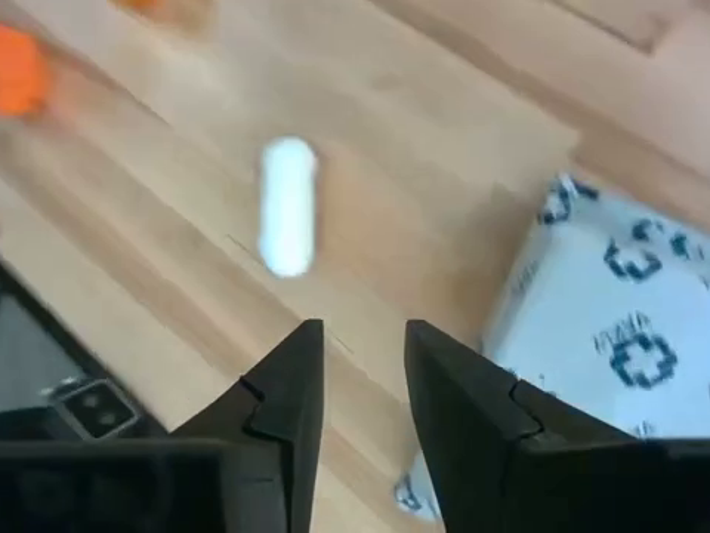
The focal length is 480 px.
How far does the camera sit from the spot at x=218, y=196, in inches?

12.6 inches

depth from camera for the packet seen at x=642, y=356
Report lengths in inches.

8.3 inches

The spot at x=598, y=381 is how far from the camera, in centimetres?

21.8 centimetres

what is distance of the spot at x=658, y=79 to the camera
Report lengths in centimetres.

24.0 centimetres

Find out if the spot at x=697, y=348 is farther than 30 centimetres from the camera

No

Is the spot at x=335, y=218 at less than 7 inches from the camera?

No

